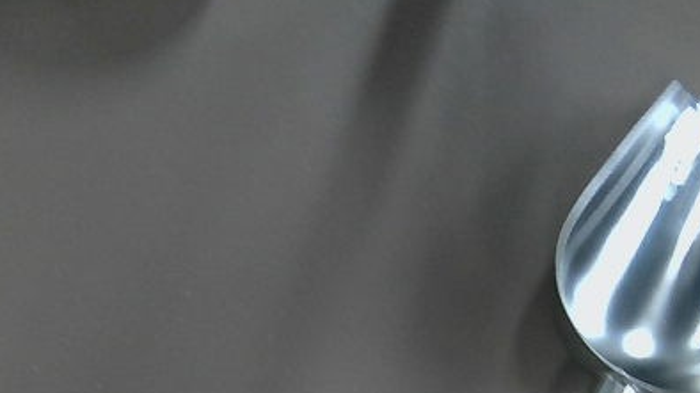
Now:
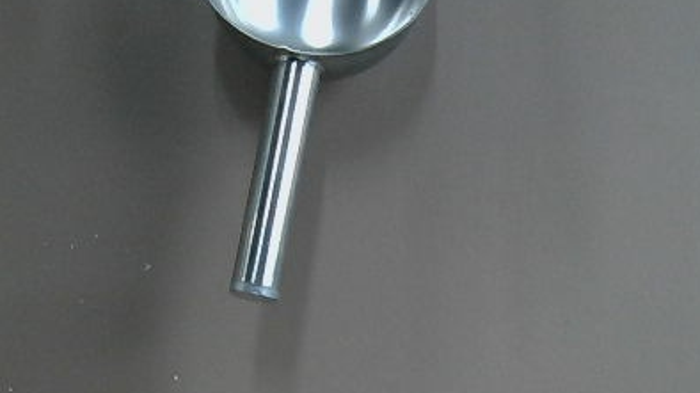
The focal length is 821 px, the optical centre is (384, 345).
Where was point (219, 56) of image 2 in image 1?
[522, 325]
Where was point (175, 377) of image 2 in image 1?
out of view
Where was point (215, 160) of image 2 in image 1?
out of view
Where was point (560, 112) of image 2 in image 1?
out of view
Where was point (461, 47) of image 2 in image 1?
out of view
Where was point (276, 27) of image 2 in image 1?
[603, 334]
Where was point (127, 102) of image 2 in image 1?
[423, 339]
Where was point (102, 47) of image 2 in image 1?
[417, 281]
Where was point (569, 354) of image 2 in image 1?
out of view
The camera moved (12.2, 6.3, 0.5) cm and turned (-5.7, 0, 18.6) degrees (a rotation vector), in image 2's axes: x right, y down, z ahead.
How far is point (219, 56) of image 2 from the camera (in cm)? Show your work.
In image 1: (522, 325)
Lens distortion: small
Corrected for the turn = (522, 325) rotated by (5.7, 0, -18.6) degrees = (496, 201)
Disparity in x = 496 − 219 = 277 px
Pixels from centre = 496 − 384 = 112 px
Depth = (focal length × move right − pixels from centre × move ahead) / disparity = (821 × 12.2 − 112 × 0.5) / 277 = (10016.2 − 56) / 277 = 9960.2 / 277 = 36.0 cm
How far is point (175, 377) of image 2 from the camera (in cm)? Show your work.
In image 1: out of view, so can't triangulate
Depth ≈ 35.9 cm
